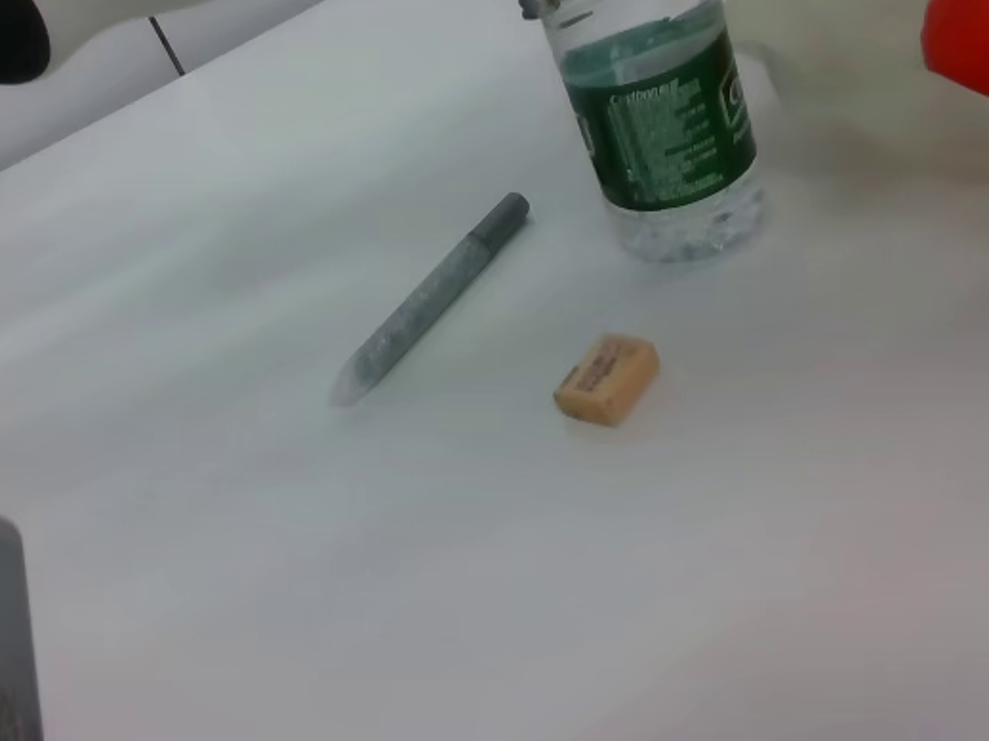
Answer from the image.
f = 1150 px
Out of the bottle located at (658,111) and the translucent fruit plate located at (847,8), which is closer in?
the bottle
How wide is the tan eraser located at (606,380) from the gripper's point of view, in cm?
2.4 cm
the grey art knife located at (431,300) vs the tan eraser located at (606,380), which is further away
the grey art knife
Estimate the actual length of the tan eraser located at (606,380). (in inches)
1.4 in
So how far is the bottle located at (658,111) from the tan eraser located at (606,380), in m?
0.095 m
